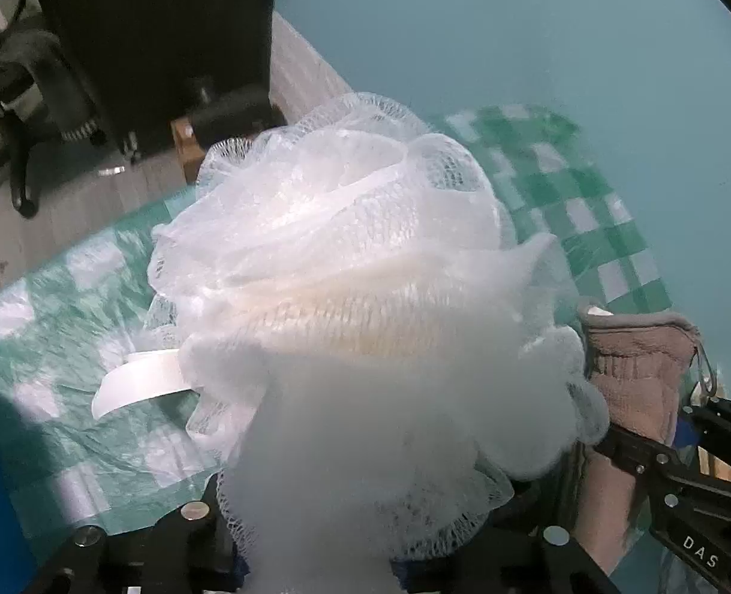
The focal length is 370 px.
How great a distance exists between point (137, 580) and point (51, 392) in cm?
15.9

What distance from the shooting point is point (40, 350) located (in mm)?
149

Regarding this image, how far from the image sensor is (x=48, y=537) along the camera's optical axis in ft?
0.383

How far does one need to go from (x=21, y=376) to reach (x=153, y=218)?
127 millimetres

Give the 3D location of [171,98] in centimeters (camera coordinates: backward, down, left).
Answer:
(-78.7, -55.7, 48.9)

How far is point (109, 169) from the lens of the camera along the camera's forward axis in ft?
2.920

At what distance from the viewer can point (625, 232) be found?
287mm

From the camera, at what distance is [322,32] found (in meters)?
0.591

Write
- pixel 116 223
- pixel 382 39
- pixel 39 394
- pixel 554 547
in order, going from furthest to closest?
1. pixel 382 39
2. pixel 116 223
3. pixel 39 394
4. pixel 554 547

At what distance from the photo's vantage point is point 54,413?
142 mm

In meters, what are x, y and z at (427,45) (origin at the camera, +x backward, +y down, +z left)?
(-0.417, -0.347, -0.095)

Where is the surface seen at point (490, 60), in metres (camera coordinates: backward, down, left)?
(-0.350, -0.280, -0.153)

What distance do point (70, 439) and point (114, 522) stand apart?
0.052m

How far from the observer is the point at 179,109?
2.775ft

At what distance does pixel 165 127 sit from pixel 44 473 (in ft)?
3.429

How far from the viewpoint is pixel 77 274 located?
16.7 cm

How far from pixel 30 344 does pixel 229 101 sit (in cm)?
87.2

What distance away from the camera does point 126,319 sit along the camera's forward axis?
0.169 meters

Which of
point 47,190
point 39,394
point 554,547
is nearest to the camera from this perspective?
point 554,547

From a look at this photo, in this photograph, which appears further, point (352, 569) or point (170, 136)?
point (170, 136)

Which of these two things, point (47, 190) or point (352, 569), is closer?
point (352, 569)

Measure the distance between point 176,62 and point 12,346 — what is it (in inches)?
33.38

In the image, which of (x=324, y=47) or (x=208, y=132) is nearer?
(x=324, y=47)
